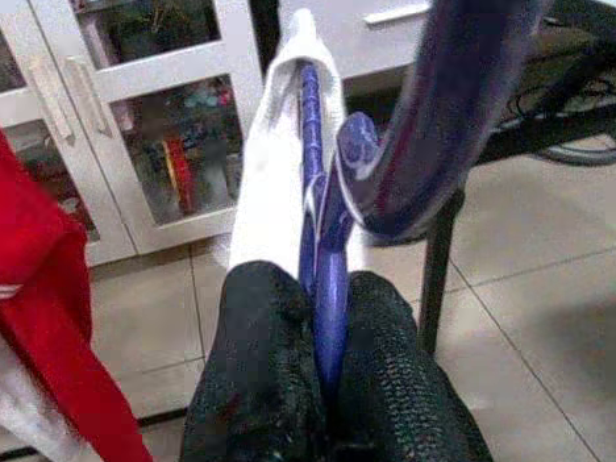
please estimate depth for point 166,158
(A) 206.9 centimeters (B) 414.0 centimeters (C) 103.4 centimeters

(C)

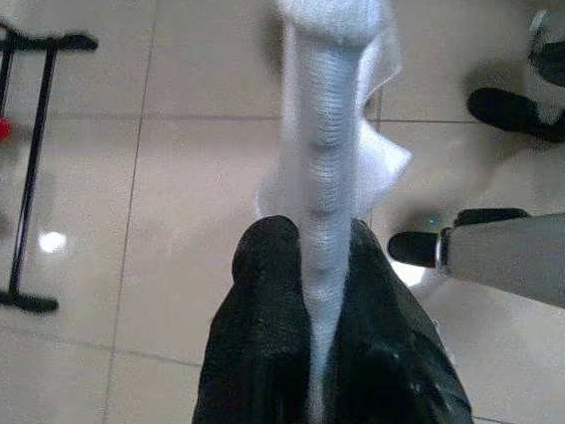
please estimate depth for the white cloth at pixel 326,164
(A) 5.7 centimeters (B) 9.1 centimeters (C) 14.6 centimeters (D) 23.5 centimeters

(A)

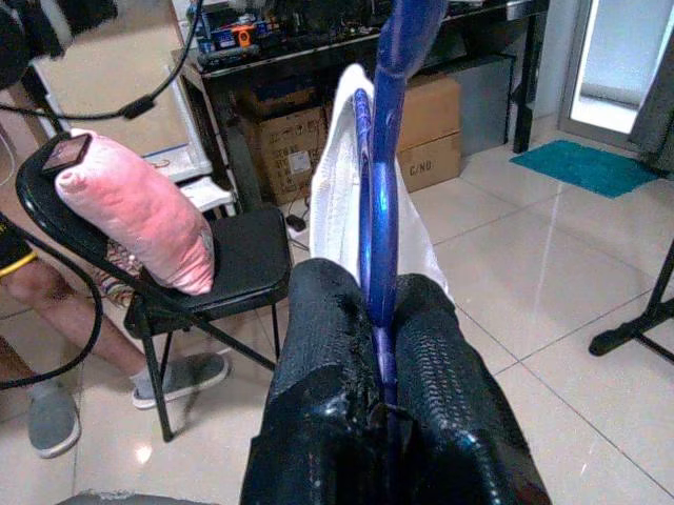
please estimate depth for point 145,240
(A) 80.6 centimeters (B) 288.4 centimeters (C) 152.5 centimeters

(A)

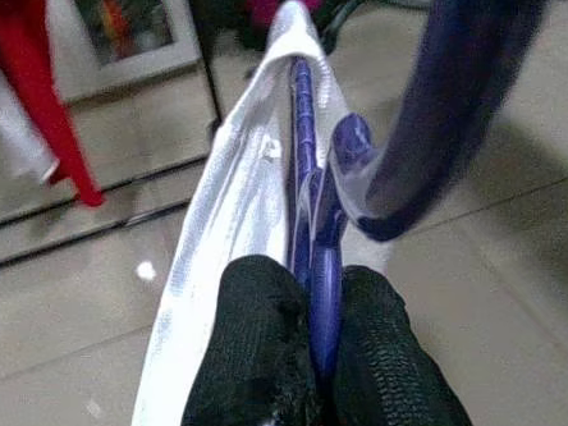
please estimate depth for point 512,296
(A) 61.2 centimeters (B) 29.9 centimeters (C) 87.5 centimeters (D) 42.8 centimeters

(C)

